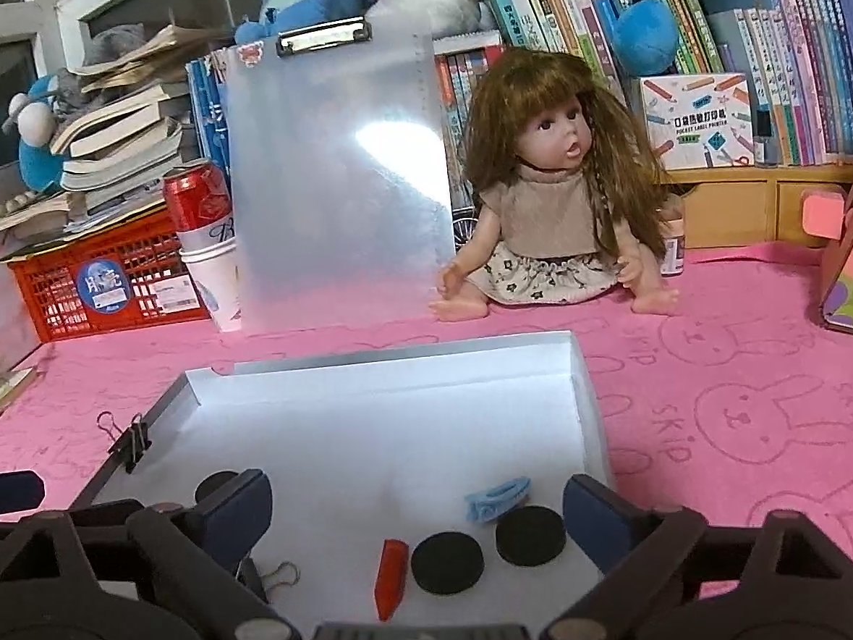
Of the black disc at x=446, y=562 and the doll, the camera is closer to the black disc.
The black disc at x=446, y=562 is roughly 3.3 cm across.
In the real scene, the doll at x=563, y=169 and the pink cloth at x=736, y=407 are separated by 24.1 cm, point to point.
